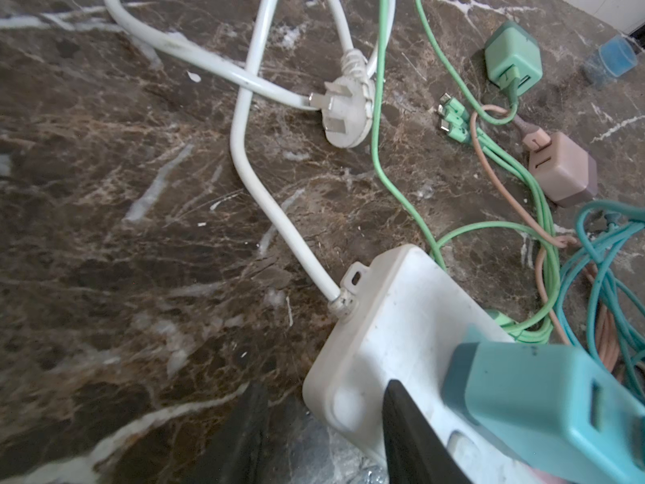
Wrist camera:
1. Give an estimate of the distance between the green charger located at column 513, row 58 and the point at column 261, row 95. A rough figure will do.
Approximately 22 cm
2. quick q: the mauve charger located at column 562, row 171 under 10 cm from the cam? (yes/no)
No
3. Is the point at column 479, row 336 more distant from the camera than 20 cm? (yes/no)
No
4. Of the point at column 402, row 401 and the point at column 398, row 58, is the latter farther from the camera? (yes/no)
Yes
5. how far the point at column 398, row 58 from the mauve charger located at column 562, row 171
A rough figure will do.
Approximately 15 cm
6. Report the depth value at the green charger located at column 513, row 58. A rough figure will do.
Approximately 22 cm
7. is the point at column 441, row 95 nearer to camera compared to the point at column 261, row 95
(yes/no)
No
